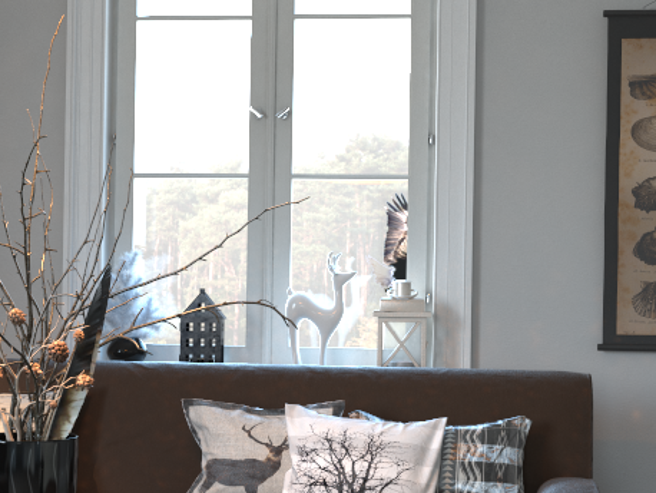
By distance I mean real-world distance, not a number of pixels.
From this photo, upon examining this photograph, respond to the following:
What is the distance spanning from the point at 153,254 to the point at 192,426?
1.05 metres

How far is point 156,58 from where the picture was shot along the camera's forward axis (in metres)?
4.57

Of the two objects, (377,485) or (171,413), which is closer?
(377,485)

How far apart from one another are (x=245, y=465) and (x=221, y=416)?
16 centimetres

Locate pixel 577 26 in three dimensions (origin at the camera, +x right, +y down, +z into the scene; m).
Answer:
(0.85, -0.74, 4.29)

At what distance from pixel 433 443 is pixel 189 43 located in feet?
6.06

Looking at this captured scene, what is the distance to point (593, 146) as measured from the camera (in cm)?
426

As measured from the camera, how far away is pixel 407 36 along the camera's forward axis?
4.43 metres

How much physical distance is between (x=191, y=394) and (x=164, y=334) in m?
0.74

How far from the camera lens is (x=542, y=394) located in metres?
3.65

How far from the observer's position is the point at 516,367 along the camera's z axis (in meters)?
4.27

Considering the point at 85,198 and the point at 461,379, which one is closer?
the point at 461,379

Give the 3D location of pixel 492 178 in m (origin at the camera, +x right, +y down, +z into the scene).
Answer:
(0.56, -0.23, 4.31)

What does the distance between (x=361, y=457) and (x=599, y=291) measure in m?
1.25

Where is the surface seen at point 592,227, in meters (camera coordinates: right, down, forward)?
(0.89, -0.07, 4.25)

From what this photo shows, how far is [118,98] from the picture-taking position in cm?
458

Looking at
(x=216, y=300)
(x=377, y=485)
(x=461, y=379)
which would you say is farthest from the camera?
(x=216, y=300)

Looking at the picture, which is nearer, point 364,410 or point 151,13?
point 364,410

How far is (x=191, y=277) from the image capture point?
451 centimetres

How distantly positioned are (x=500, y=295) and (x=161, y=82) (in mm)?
1419

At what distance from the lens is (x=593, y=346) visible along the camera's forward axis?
13.9 ft

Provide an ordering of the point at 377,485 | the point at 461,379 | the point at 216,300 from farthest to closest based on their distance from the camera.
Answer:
the point at 216,300, the point at 461,379, the point at 377,485

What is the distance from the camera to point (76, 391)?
2.31 m
